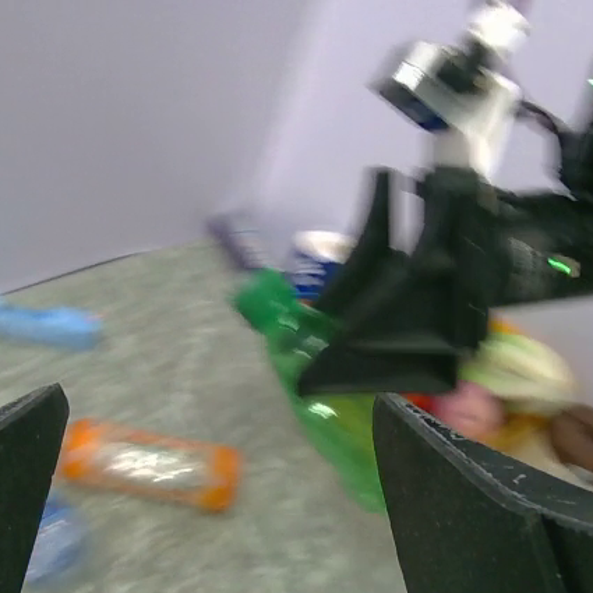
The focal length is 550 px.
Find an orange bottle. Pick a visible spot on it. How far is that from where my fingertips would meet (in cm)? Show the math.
Where the fingertips would meet: at (216, 403), depth: about 14.9 cm
Orange bottle: at (115, 456), depth: about 51.8 cm
Forward = object depth - fingertip depth = 51.8 - 14.9 = 36.9 cm
Right of the fingertips: about -11.1 cm
Down from the fingertips: about 9.5 cm
Straight-line distance = sqrt(forward^2 + right^2 + down^2) = sqrt(36.9^2 + (-11.1)^2 + 9.5^2) = 39.7 cm
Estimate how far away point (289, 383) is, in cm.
27.8
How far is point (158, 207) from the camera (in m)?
0.871
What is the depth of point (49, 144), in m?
0.662
